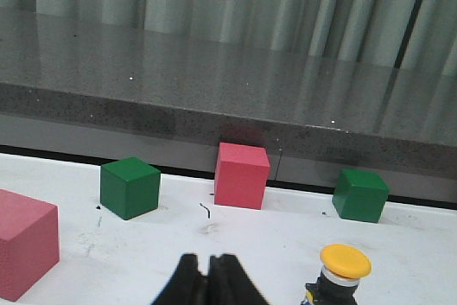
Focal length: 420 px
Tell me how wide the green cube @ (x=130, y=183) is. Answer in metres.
0.064m
